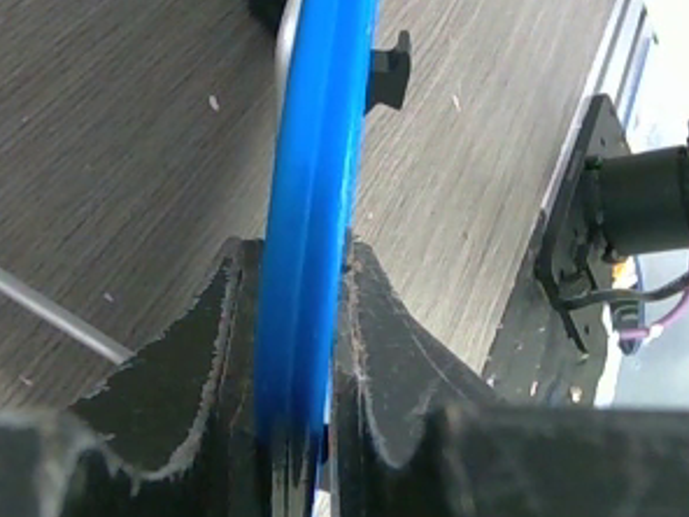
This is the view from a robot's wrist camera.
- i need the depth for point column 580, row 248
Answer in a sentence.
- Point column 580, row 248 appears at a camera distance of 54.2 centimetres.
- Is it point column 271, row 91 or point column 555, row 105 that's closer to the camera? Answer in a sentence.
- Of point column 271, row 91 and point column 555, row 105, the camera is closer to point column 271, row 91.
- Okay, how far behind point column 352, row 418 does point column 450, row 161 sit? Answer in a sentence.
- Taking point column 352, row 418 as the reference, point column 450, row 161 is farther away by 36.4 centimetres.
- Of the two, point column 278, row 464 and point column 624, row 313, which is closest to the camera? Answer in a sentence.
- Of point column 278, row 464 and point column 624, row 313, the one in front from the camera's view is point column 278, row 464.
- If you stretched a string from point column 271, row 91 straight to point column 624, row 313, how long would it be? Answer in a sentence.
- The estimated distance from point column 624, row 313 to point column 271, row 91 is 35.0 centimetres.
